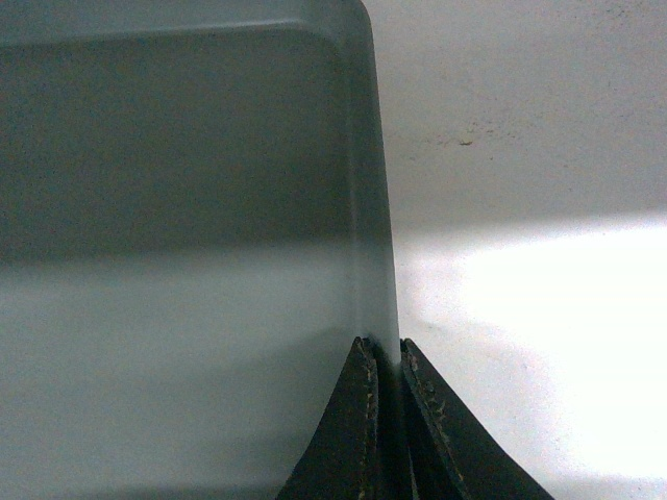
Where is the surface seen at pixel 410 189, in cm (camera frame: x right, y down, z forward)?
(2.4, -2.3, 14.3)

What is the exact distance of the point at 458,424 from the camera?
0.071 meters

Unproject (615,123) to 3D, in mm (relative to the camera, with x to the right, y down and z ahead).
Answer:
(103, -50, 156)

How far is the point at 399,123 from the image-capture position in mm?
158

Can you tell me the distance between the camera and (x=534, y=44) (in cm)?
17.9

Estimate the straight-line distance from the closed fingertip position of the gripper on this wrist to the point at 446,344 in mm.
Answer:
28

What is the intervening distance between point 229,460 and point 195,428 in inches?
0.44

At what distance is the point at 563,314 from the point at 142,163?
0.139 m

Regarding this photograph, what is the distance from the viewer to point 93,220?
0.126 m

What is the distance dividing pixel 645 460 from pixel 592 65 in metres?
0.149

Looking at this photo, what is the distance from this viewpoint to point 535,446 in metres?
0.105

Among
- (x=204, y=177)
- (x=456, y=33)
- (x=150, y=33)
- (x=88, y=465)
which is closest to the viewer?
(x=88, y=465)

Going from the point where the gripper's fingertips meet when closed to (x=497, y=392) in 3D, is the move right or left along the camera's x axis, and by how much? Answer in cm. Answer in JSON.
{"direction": "right", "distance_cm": 3.3}

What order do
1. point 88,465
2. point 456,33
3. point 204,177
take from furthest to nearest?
1. point 456,33
2. point 204,177
3. point 88,465

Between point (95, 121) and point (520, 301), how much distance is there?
6.08 inches

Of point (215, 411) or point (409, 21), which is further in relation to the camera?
point (409, 21)

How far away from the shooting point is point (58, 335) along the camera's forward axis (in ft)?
0.350

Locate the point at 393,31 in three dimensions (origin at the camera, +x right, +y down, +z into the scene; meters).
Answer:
(0.023, -0.099, 0.183)

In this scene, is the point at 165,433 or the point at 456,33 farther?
the point at 456,33

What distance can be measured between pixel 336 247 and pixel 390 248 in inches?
0.64

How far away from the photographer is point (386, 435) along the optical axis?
0.089 metres

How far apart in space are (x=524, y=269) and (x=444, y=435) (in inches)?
3.10

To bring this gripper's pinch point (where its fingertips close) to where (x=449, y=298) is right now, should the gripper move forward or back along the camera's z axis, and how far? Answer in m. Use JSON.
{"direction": "forward", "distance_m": 0.025}

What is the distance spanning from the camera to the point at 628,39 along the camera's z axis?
17.6 centimetres

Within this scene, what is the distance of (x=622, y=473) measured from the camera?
0.101 metres

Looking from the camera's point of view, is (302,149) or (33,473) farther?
(302,149)

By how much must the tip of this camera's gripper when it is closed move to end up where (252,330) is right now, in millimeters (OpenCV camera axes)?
(-31, -4, 4)
